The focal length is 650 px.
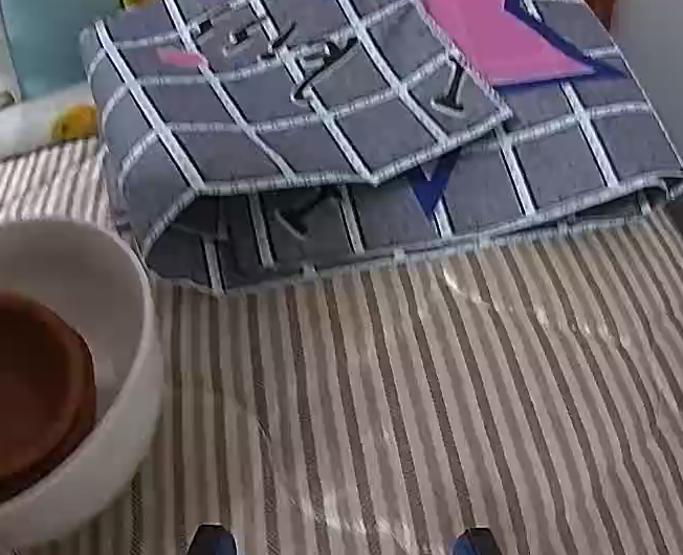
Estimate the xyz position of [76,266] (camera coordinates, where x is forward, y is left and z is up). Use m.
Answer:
(0.219, 0.095, 0.006)

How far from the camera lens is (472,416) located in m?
0.224

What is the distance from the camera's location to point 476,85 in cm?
29.3

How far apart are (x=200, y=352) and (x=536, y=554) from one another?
0.481 ft

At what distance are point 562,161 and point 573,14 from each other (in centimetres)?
10.1

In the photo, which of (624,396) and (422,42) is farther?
(422,42)

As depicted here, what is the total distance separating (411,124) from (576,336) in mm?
120

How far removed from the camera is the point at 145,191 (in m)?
0.240

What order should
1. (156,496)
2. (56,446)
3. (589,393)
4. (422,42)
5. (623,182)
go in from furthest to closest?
1. (422,42)
2. (623,182)
3. (589,393)
4. (156,496)
5. (56,446)

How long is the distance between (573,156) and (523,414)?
0.409ft

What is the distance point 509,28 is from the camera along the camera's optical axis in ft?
1.004

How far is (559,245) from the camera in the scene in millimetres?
281

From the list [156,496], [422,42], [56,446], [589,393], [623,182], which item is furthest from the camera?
[422,42]

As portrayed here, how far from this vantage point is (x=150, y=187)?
23.9cm

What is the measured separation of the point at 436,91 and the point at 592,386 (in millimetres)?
154

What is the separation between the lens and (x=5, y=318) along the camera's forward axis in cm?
19.7

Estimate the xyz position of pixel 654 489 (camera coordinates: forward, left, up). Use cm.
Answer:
(20.0, -11.2, -7.2)

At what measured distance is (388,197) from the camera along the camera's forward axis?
28.8 cm

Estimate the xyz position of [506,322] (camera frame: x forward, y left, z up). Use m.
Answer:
(0.255, -0.067, -0.017)

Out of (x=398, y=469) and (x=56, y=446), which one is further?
(x=398, y=469)

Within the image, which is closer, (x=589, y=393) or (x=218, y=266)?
(x=589, y=393)

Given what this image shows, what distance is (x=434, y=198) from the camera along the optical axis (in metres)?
0.287

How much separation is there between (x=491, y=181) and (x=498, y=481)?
0.460 ft
